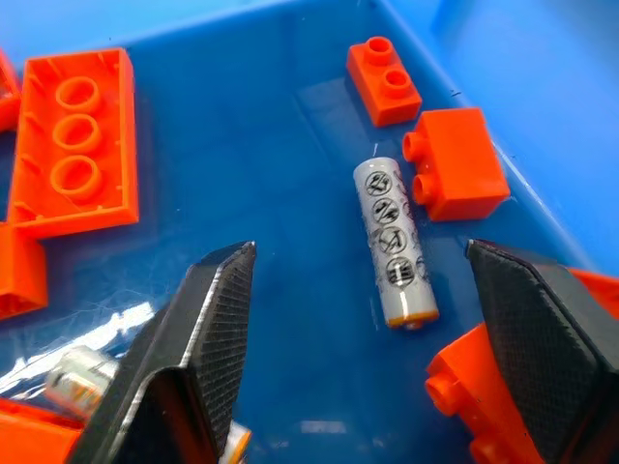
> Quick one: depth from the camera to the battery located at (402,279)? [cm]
Roughly 10.2 cm.
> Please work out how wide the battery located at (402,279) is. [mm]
Roughly 14 mm.
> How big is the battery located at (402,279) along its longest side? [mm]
Roughly 51 mm.
